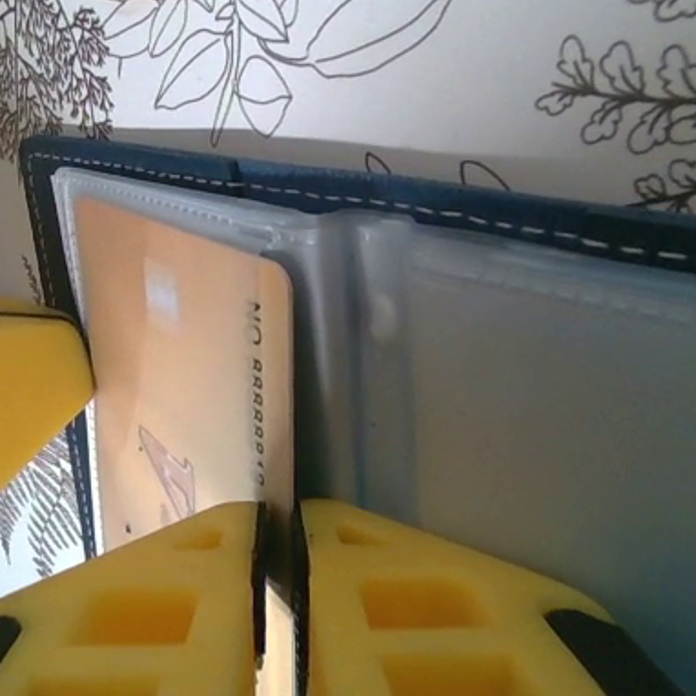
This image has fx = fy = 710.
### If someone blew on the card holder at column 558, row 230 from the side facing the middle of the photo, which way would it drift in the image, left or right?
right

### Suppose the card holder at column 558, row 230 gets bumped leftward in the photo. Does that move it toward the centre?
yes

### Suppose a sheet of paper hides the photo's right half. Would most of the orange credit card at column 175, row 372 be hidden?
no

